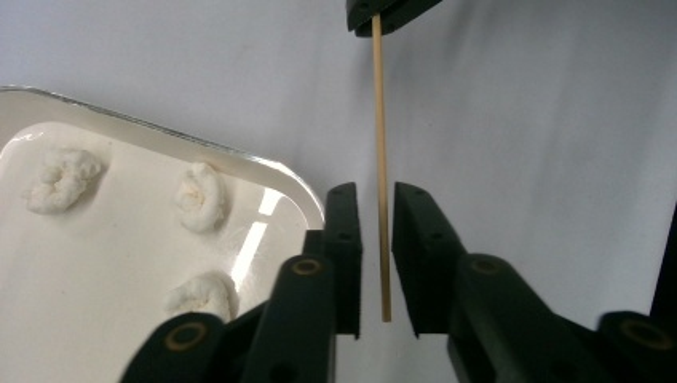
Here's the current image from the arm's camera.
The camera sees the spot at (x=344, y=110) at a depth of 14.5 cm.
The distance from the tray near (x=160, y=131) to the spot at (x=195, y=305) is 6.5 cm.
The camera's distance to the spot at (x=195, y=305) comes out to 12.6 cm.
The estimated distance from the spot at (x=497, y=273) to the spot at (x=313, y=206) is 7.7 cm.
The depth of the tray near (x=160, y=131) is 12.5 cm.
